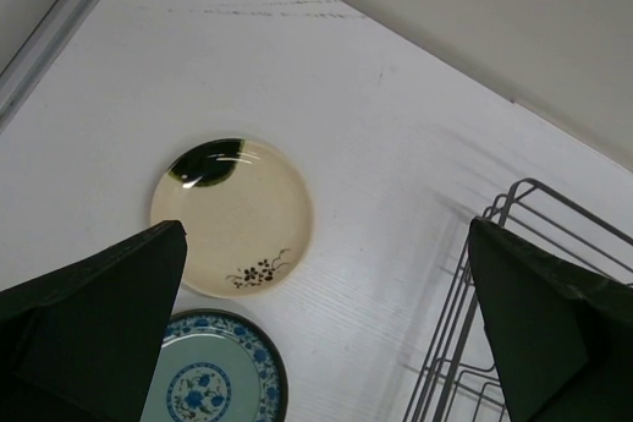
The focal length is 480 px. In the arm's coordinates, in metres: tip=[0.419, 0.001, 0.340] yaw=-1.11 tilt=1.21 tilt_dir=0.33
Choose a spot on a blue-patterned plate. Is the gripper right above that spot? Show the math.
Blue-patterned plate: at (214, 409)
Going straight down, the gripper lands at: (217, 293)
Gap right in the image ≈ 0.004 m
Gap up in the image ≈ -0.098 m
Image right, in the arm's axes = (cos(yaw), sin(yaw)) = (cos(-1.11), sin(-1.11)) = (0.445, -0.896)
Image up, in the arm's axes = (-sin(yaw), cos(yaw)) = (0.896, 0.445)
Move = gap right × image right + gap up × image up = 0.004 × (0.445, -0.896) + (-0.098) × (0.896, 0.445) = (-0.086, -0.047) m
New position = tip + move = (0.419, 0.001) + (-0.086, -0.047) = (0.333, -0.046) m
Length of the move = √((-0.086)² + (-0.047)²) = 0.098 m
Lined up (within 0.02 m)? 0.098 ≥ 0.02, so no
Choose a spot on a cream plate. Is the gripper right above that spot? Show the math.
Cream plate: at (238, 198)
Going straight down, the gripper lands at: (217, 293)
Gap right in the image ≈ 0.013 m
Gap up in the image ≈ 0.089 m
Image right, in the arm's axes = (cos(yaw), sin(yaw)) = (cos(-1.11), sin(-1.11)) = (0.445, -0.896)
Image up, in the arm's axes = (-sin(yaw), cos(yaw)) = (0.896, 0.445)
Move = gap right × image right + gap up × image up = 0.013 × (0.445, -0.896) + 0.089 × (0.896, 0.445) = (0.086, 0.028) m
New position = tip + move = (0.419, 0.001) + (0.086, 0.028) = (0.505, 0.029) m
Length of the move = √(0.086² + 0.028²) = 0.090 m
Lined up (within 0.02 m)? 0.090 ≥ 0.02, so no
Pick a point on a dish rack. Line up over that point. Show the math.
Dish rack: at (456, 403)
Going straight down, the gripper lands at: (217, 293)
Gap right in the image ≈ 0.247 m
Gap up in the image ≈ -0.105 m
Image right, in the arm's axes = (cos(yaw), sin(yaw)) = (cos(-1.11), sin(-1.11)) = (0.445, -0.896)
Image up, in the arm's axes = (-sin(yaw), cos(yaw)) = (0.896, 0.445)
Move = gap right × image right + gap up × image up = 0.247 × (0.445, -0.896) + (-0.105) × (0.896, 0.445) = (0.016, -0.268) m
New position = tip + move = (0.419, 0.001) + (0.016, -0.268) = (0.435, -0.267) m
Length of the move = √(0.016² + (-0.268)²) = 0.268 m
Already lined up (within 0.02 m)? 0.268 ≥ 0.02, so no
